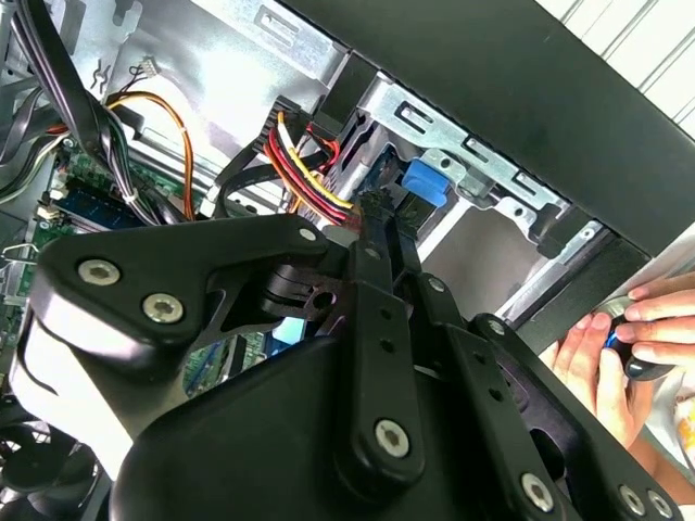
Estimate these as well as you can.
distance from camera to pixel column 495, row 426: 2.9 inches
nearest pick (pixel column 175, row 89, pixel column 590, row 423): Pixel column 590, row 423
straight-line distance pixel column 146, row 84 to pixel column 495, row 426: 11.5 inches
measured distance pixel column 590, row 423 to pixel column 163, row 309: 3.6 inches
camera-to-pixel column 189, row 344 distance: 2.7 inches
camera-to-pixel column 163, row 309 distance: 2.7 inches
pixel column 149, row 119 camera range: 11.5 inches
